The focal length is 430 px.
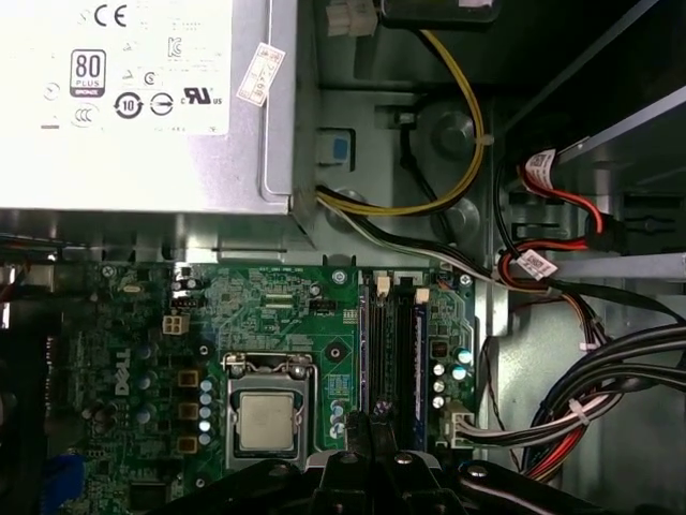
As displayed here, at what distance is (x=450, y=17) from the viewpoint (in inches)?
4.33

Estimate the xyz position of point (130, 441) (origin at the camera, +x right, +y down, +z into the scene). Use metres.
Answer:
(-0.122, 0.102, 0.240)

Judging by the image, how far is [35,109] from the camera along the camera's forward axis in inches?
4.09

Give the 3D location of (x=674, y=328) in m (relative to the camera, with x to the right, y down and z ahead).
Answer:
(0.139, 0.028, 0.175)

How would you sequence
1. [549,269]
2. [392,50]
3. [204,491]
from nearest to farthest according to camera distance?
[204,491] < [549,269] < [392,50]

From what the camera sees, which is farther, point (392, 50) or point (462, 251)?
point (462, 251)

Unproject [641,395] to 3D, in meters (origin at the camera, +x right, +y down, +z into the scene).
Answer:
(0.189, 0.084, 0.265)

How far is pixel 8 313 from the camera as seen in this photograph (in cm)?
20.7

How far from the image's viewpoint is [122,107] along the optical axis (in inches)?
4.11

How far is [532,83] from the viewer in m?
0.236

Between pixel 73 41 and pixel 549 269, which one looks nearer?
pixel 73 41

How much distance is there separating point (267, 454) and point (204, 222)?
0.543 ft

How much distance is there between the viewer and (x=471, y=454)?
0.767ft

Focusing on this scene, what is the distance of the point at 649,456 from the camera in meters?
0.264

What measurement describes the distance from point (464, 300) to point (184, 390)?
0.169 m

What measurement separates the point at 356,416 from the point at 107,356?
0.168 m

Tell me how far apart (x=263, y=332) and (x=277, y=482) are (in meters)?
0.151

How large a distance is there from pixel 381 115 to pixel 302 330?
0.139 meters

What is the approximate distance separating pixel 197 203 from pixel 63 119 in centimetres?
3.9

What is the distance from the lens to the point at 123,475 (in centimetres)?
24.0

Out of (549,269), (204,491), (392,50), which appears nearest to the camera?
(204,491)

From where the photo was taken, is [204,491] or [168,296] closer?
[204,491]

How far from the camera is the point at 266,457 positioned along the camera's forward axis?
0.780 feet
